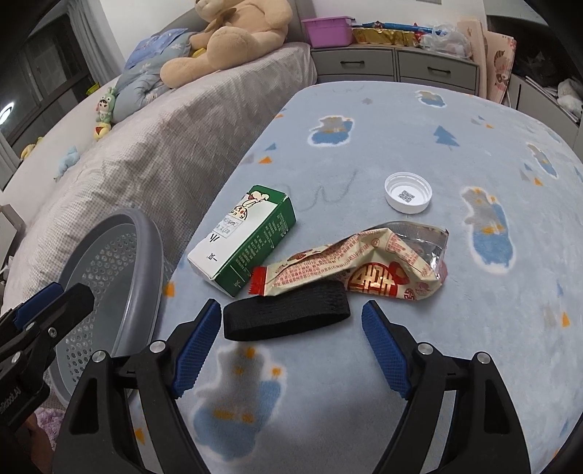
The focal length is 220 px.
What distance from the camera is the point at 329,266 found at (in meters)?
0.12

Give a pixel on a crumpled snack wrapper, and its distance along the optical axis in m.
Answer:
[368,268], 0.127 m

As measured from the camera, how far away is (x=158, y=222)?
0.43 m

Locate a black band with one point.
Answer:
(286,315)

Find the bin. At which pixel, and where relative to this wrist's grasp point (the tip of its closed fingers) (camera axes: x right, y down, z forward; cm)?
(146, 255), offset (-12.4, -2.7, 3.2)

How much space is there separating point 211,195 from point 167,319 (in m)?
0.47

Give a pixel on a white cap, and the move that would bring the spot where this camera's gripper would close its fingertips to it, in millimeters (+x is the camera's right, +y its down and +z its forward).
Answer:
(408, 192), offset (97, -80, 38)

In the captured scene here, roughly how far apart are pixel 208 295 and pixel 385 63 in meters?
1.29

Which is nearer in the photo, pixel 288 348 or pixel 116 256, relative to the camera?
pixel 288 348

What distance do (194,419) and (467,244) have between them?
0.747 ft

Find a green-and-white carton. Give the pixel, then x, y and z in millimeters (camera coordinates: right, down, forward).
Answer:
(242,239), at (-32, -3, 142)

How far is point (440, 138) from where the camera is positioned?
0.20 m

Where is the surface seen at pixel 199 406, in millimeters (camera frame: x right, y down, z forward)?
(-60, 106, 108)

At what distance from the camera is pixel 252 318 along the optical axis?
0.380 feet

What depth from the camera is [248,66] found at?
1.989 feet

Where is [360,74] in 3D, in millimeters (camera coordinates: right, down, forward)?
(368, -912, 907)

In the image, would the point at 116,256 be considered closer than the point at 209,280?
No

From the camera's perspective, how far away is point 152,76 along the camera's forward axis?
853 millimetres

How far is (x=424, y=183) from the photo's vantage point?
0.16 metres

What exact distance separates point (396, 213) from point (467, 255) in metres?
0.07

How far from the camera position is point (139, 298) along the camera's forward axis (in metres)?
0.14
